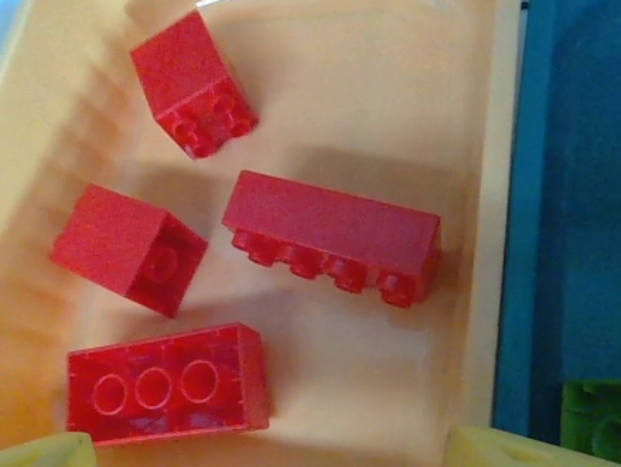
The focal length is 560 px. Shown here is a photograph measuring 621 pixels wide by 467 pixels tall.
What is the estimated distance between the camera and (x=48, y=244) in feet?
0.68

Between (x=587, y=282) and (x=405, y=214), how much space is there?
6.1cm

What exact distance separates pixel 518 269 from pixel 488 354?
0.02 m

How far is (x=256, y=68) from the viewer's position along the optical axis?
0.767 feet

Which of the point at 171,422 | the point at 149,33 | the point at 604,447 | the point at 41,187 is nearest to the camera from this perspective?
the point at 604,447

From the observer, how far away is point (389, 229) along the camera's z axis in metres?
0.16

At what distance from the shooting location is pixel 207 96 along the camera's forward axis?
20.0 cm

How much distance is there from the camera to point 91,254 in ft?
0.60

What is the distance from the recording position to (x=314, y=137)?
215 millimetres

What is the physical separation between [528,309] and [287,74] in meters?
0.15

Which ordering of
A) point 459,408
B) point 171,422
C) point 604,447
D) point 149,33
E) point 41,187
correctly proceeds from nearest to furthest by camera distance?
point 459,408 → point 604,447 → point 171,422 → point 41,187 → point 149,33

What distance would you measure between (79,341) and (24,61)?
104 mm

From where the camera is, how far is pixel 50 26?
198mm

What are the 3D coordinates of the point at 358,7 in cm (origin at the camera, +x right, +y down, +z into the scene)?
(1.9, -9.0, 23.0)

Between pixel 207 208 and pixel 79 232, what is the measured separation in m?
0.05

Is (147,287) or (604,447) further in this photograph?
(147,287)

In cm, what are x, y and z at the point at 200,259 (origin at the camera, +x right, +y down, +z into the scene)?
(-4.2, 1.0, 20.7)

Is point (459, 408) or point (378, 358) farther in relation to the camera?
point (378, 358)

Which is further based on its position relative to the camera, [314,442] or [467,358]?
[314,442]

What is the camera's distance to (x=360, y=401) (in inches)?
6.95

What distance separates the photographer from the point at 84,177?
21.8 centimetres

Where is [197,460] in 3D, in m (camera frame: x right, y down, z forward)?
(-0.038, 0.076, 0.181)

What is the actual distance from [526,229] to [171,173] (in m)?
0.15
